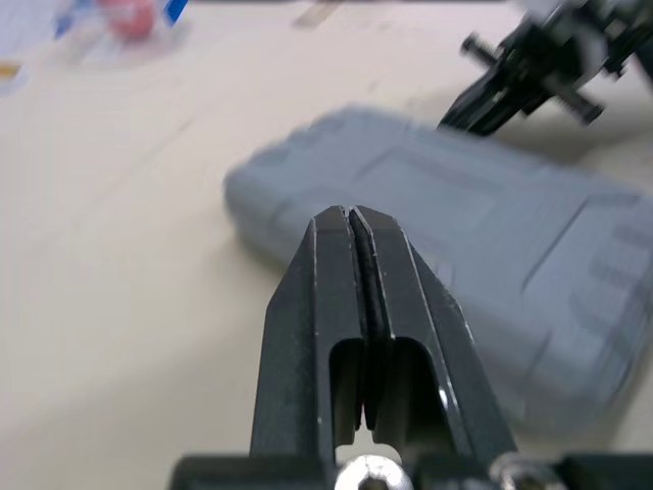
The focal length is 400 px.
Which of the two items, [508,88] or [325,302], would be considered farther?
[508,88]

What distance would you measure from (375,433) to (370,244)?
3.2cm

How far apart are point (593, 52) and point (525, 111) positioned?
0.161 feet

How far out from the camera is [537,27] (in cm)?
23.6

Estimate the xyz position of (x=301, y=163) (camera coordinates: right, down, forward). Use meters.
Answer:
(-0.013, -0.042, 0.208)

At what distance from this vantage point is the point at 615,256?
0.511ft

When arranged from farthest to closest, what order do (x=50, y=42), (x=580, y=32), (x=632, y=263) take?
(x=50, y=42), (x=580, y=32), (x=632, y=263)

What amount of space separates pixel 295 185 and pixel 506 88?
166 millimetres

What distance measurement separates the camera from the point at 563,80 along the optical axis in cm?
24.4

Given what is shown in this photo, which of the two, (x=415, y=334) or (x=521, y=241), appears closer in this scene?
(x=415, y=334)

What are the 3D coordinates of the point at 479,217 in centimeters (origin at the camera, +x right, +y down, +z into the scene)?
(6.8, -1.2, 17.5)

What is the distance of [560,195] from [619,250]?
3.6 cm

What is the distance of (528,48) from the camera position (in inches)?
9.54

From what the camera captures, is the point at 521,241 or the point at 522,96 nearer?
the point at 521,241

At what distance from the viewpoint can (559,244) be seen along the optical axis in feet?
0.53

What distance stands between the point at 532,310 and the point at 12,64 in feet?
2.11

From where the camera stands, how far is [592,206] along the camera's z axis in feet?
0.57

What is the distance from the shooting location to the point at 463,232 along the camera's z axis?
0.555 feet

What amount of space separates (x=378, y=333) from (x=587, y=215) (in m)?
0.16

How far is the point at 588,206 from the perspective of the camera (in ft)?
0.57

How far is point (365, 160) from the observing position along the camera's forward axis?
210 millimetres

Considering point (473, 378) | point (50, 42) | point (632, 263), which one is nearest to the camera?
point (473, 378)

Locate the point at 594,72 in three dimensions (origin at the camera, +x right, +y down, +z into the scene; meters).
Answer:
(0.166, -0.106, 0.242)
